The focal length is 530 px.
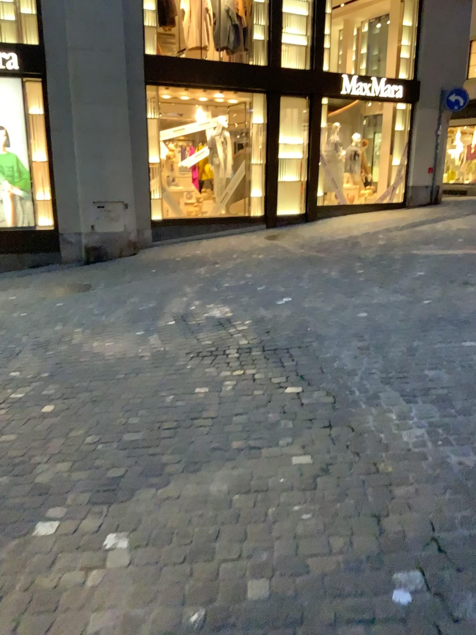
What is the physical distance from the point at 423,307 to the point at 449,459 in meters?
2.76

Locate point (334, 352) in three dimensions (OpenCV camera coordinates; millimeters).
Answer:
(753, 322, 4074)

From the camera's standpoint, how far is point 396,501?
7.06 feet

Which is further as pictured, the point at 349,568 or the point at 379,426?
the point at 379,426

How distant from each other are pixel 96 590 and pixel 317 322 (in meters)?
3.47

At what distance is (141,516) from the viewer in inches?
85.4

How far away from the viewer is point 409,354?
12.7 feet

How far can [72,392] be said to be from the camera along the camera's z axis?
3.70 metres

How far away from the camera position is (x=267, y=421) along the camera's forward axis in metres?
2.97

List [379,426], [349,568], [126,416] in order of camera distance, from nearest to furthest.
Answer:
[349,568] < [379,426] < [126,416]

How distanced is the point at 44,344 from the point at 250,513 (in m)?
3.41

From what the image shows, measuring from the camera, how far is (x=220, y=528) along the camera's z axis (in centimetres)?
206

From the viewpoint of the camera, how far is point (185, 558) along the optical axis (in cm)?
190

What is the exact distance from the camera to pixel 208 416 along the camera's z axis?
10.2ft

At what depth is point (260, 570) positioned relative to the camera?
1.80m

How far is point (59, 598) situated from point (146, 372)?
2310 mm

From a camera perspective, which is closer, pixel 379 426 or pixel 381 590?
pixel 381 590

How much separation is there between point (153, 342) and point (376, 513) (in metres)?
3.03

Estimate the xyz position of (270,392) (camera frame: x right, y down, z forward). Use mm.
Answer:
(215, 525, 3410)

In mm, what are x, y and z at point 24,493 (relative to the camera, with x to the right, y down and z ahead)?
(-965, 832, 2402)

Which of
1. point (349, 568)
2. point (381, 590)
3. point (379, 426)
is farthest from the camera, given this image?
point (379, 426)

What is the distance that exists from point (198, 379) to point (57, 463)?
1.29 m
